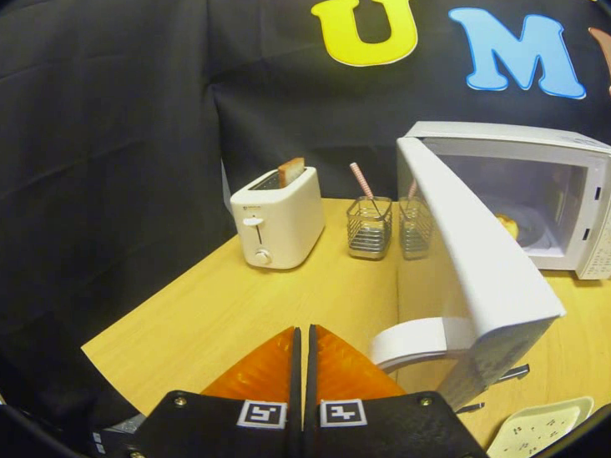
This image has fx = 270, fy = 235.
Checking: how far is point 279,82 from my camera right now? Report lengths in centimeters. 75 cm.
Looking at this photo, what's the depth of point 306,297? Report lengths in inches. 17 in.
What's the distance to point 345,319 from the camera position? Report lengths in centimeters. 36 cm.
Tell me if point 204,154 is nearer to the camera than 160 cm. Yes.
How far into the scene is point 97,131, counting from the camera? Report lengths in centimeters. 55 cm.
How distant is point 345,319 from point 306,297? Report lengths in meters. 0.08 m.
